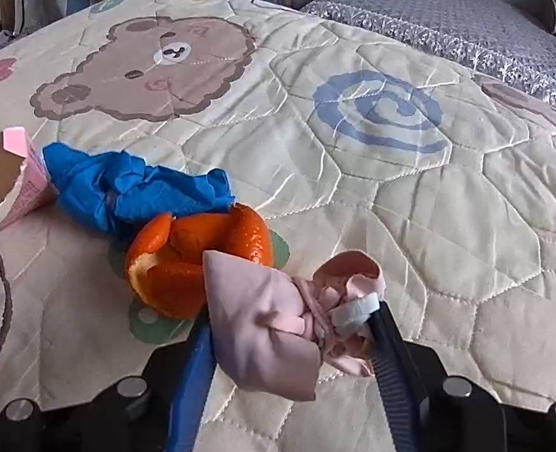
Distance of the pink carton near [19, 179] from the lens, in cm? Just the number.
15.0
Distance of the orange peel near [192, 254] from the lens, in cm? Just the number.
17.0
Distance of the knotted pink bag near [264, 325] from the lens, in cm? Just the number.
10.4
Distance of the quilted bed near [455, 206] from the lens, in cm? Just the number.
22.0
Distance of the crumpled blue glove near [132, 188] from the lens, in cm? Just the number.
18.6
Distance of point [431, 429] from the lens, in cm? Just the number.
6.7
